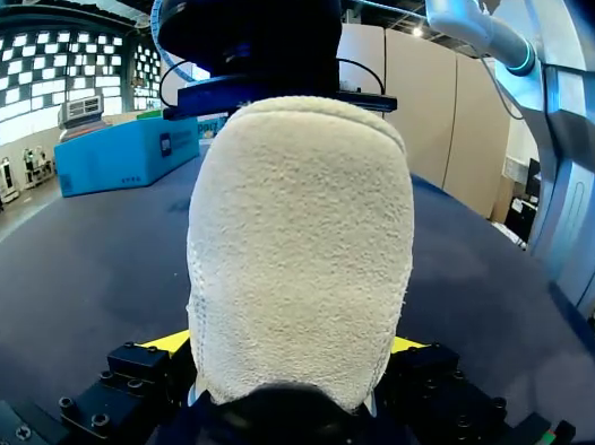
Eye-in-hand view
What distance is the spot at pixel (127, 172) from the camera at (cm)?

Somewhere near 39.6 cm.

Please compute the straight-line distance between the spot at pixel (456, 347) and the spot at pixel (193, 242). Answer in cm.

Just about 16.9 cm.

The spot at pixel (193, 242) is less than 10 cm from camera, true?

yes

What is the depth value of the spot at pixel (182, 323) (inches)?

Looks like 5.3 in.

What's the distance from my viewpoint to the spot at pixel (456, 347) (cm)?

The spot at pixel (456, 347) sits about 12.0 cm away.

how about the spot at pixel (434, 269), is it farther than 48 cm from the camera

no

